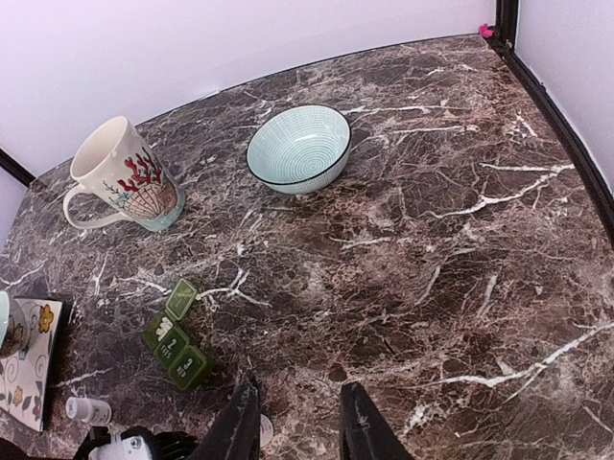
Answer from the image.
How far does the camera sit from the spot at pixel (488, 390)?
Around 212mm.
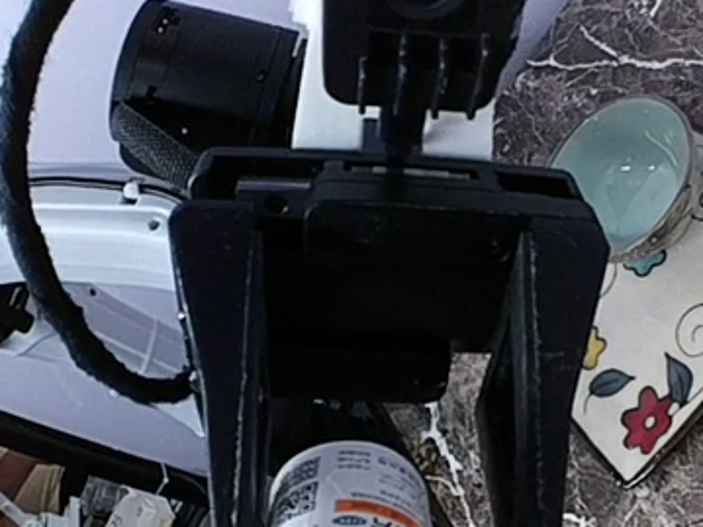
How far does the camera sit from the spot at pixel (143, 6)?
Around 224mm.
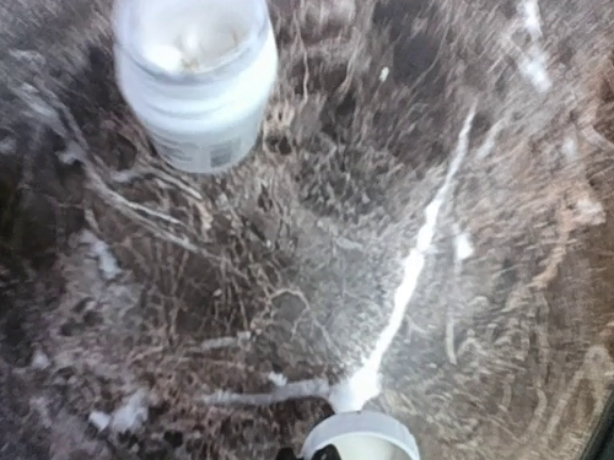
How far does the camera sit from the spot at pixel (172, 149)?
Around 91mm.
